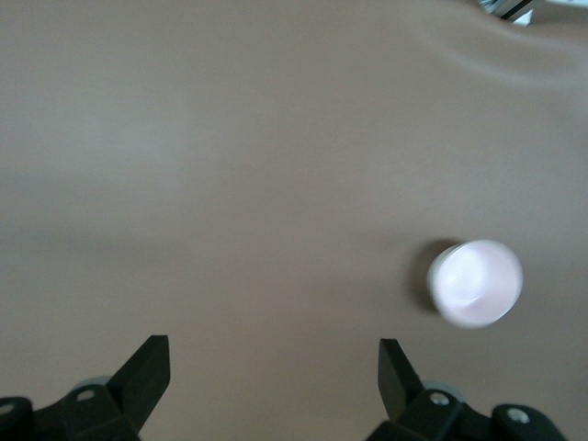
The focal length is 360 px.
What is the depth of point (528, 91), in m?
0.52
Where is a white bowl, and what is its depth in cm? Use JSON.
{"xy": [474, 279], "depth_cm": 52.6}
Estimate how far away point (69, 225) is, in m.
0.51
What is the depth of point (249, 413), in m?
0.54
